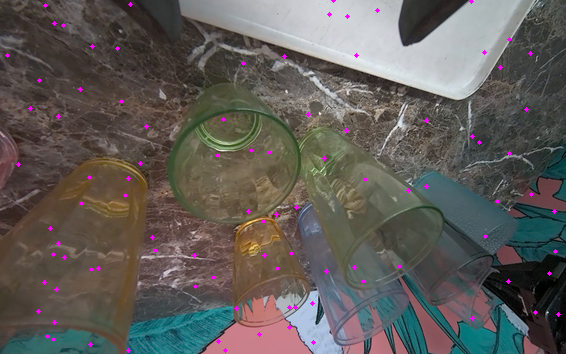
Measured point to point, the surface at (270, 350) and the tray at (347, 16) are 43.1 cm apart.
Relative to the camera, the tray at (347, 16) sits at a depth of 19.5 cm.
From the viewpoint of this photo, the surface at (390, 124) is 28.1 cm away.
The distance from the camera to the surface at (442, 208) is 31.3 cm.
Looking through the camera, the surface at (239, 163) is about 22.0 cm away.
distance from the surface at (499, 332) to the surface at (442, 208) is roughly 40.5 cm
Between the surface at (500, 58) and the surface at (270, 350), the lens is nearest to the surface at (500, 58).
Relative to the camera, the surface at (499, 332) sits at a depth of 49.1 cm.
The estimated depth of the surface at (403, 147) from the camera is 31.2 cm.
